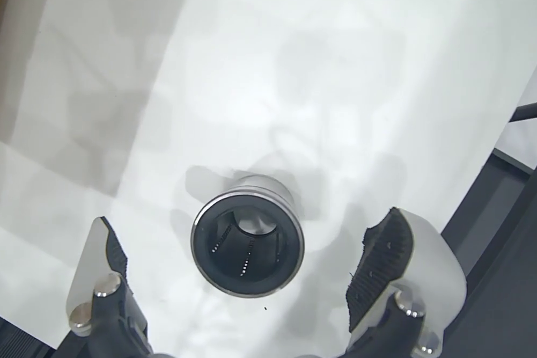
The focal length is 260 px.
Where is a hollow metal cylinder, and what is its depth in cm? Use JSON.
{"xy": [247, 236], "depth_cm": 18.0}
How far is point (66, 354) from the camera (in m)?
0.078
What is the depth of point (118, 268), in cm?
9.6
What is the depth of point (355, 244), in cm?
17.4
